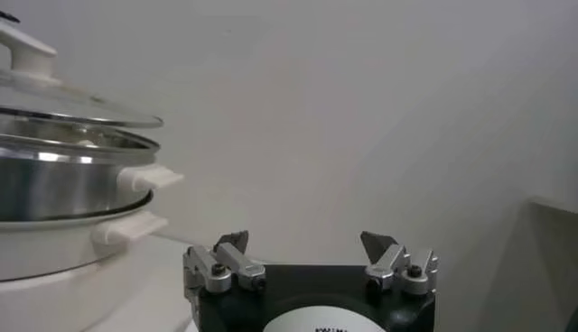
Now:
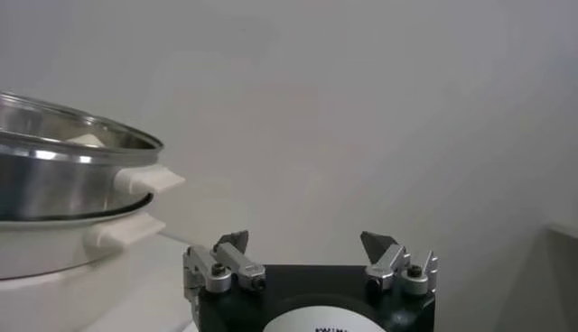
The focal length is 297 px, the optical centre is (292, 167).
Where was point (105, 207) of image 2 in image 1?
[108, 206]
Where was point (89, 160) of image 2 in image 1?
[91, 160]
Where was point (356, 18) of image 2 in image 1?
[338, 11]
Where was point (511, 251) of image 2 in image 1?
[502, 226]
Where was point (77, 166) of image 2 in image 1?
[79, 166]
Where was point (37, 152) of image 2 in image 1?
[40, 155]
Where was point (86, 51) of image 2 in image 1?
[73, 60]
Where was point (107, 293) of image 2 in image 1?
[114, 292]
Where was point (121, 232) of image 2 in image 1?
[127, 229]
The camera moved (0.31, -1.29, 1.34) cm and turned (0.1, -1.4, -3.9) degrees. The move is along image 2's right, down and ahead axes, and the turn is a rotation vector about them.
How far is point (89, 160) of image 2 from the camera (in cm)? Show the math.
Same point in image 1: (91, 160)
Lens distortion: small
Corrected for the turn = (91, 160) rotated by (-0.1, 1.4, 3.9) degrees = (102, 147)
Shift in x = 102 − 89 = 13 px
Pixels from centre = 102 − 292 = -190 px
Depth = (focal length × move right − pixels from centre × move ahead) / shift = (297 × 0.31 − (-190) × 1.34) / 13 = (92.07 − (-254.6)) / 13 = 346.67 / 13 = 26.7 cm
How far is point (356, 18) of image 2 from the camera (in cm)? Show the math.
Same point in image 1: (338, 11)
Lens distortion: small
Corrected for the turn = (338, 11) rotated by (-0.1, 1.4, 3.9) degrees = (356, 15)
Shift in y = 15 − 18 = -3 px, too small to triangulate
Depth ≈ 56.9 cm
